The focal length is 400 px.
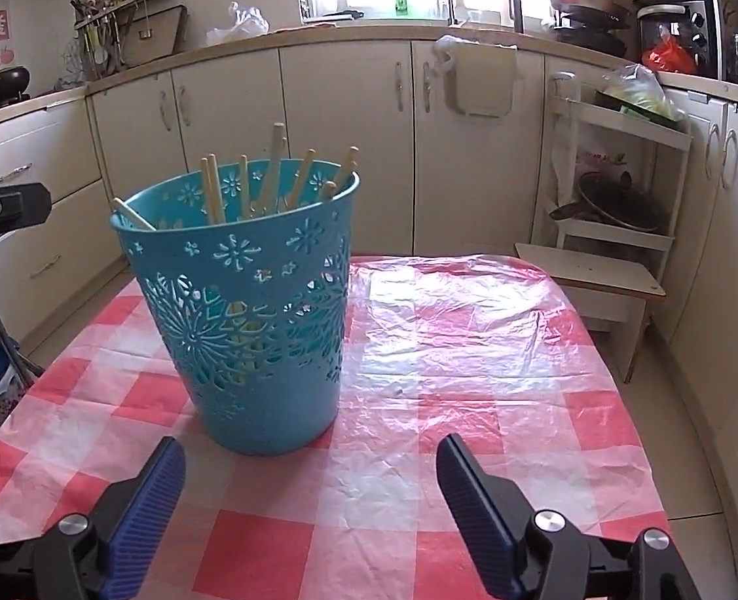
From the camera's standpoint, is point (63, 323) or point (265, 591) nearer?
point (265, 591)

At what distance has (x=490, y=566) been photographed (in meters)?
0.071

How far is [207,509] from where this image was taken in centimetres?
19.9

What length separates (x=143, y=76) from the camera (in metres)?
1.035

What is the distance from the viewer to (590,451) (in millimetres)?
232

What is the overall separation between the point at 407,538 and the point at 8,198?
0.809ft

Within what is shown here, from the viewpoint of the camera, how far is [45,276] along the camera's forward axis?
99.7 cm

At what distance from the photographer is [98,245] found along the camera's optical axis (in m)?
1.254

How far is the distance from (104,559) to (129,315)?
376mm

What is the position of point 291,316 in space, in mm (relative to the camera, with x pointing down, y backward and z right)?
(8, -189, -37)

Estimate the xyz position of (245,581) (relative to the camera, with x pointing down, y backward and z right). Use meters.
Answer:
(0.144, -0.163, -0.059)

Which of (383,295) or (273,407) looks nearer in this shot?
(273,407)

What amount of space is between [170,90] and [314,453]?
1280mm

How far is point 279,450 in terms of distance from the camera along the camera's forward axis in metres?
0.236

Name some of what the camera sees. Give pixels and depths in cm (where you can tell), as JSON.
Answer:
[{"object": "checked tablecloth", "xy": [440, 426]}, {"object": "turquoise perforated holder", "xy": [243, 308], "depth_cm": 17.6}]

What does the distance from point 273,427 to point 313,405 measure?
0.027 meters

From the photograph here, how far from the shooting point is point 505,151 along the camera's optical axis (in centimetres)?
105.3

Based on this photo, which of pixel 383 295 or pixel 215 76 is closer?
pixel 383 295
